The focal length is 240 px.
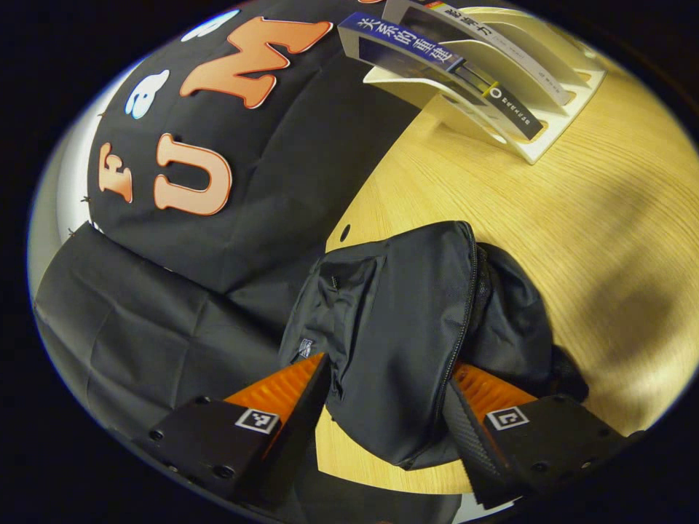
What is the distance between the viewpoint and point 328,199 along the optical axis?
28.05 inches

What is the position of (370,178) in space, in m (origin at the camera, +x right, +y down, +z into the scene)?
(0.058, -0.275, 0.636)

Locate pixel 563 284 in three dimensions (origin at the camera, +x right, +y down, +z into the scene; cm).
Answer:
(14.6, 1.7, 10.9)

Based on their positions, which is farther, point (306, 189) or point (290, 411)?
point (306, 189)

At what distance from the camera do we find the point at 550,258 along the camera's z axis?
0.413ft

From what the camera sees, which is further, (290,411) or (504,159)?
(504,159)

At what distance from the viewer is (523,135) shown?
159 mm

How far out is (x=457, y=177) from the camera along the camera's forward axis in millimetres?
269

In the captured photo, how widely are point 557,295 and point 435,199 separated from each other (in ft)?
0.752

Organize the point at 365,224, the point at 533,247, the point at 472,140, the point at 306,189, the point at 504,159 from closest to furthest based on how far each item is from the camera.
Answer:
the point at 533,247 → the point at 504,159 → the point at 472,140 → the point at 365,224 → the point at 306,189

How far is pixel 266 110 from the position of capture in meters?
0.469

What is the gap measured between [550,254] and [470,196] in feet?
0.445

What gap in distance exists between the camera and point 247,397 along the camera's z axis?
8.3 centimetres

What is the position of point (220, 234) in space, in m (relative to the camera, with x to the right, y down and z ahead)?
(-0.489, -0.118, 0.779)

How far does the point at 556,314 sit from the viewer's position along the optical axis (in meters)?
0.107

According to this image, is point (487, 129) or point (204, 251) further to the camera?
point (204, 251)

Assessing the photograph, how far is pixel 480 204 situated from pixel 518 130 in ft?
0.360

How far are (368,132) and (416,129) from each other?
14.5 centimetres

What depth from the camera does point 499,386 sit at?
0.267 feet

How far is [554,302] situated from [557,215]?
0.263 ft

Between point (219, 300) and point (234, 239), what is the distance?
0.335m

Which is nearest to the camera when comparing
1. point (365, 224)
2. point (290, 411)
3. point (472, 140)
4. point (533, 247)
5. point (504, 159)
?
point (290, 411)

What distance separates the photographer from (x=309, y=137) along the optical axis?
0.550m
